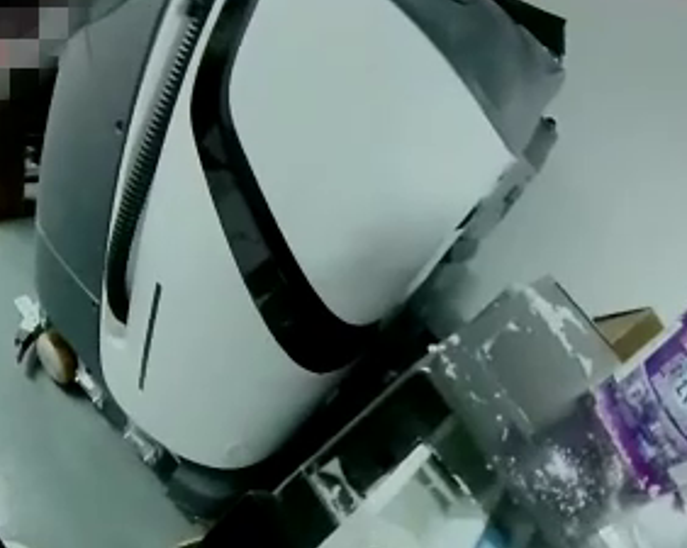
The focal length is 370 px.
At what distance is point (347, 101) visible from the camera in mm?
342

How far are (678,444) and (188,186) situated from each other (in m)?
0.551

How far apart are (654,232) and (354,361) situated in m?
1.322

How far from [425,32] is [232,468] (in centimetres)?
75.5

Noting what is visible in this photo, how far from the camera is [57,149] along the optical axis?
20.75 inches

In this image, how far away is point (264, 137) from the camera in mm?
375

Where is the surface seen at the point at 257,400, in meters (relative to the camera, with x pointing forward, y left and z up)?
(0.543, 0.138, -0.193)

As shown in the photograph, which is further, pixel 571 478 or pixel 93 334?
pixel 93 334

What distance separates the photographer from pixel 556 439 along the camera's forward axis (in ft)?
0.669

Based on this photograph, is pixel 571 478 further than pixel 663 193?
No

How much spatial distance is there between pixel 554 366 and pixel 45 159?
0.801 m

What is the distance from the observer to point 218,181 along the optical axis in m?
0.406

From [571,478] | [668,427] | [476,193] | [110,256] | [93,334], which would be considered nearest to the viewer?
[571,478]

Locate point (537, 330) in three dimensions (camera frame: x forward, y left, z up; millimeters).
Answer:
(332, -190, -48)

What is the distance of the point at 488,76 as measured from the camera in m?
0.332

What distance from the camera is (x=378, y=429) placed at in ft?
0.702

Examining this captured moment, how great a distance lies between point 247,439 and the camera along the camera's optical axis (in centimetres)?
60.3

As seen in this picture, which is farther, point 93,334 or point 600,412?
point 93,334

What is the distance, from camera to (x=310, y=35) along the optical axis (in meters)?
0.327

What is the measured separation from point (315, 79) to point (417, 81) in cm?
9.2

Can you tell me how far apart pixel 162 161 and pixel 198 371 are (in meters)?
0.295

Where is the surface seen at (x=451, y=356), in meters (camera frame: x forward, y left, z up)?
(0.203, -0.063, -0.046)

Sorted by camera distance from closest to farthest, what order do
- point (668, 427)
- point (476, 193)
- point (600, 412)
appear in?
point (668, 427)
point (600, 412)
point (476, 193)
